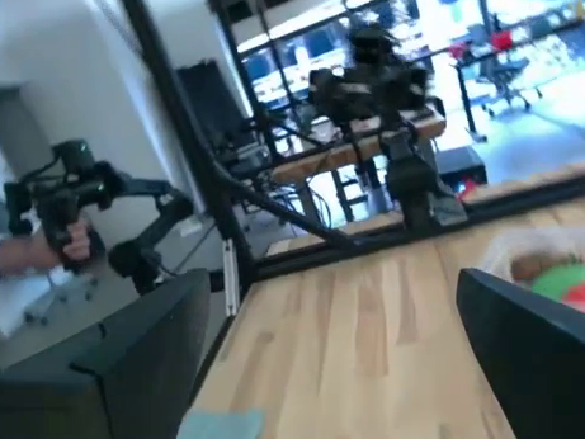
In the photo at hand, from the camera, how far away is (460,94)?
169.92 inches

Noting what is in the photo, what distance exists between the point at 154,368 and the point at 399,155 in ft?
2.335

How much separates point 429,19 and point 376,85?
13.930 ft

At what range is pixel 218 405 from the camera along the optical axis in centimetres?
55.2

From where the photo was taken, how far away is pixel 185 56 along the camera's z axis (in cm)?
410.0

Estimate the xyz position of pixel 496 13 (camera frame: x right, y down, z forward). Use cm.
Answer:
(206.5, -208.2, 406.2)

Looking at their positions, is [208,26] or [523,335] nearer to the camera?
[523,335]

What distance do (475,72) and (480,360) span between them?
479.5cm

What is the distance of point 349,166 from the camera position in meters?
2.084

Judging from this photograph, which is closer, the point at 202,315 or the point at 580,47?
the point at 202,315

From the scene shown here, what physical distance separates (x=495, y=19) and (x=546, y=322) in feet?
16.156

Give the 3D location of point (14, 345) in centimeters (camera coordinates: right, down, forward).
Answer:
(-223.4, 101.6, 339.1)

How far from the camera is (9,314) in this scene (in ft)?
11.907

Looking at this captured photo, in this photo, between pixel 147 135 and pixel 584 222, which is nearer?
pixel 584 222

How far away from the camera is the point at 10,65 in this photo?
160.89 inches

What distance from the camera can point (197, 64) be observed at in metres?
4.031

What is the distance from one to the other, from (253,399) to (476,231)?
47.7cm

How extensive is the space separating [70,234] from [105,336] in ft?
2.531

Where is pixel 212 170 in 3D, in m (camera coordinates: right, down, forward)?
(-0.152, -0.093, 0.796)

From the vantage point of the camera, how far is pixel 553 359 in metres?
0.072

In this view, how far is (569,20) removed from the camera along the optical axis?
399.6cm

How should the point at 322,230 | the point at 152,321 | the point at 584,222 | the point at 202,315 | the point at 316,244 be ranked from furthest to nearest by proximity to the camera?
the point at 316,244, the point at 322,230, the point at 584,222, the point at 202,315, the point at 152,321

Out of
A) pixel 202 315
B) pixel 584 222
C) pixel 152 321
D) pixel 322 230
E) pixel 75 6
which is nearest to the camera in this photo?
pixel 152 321
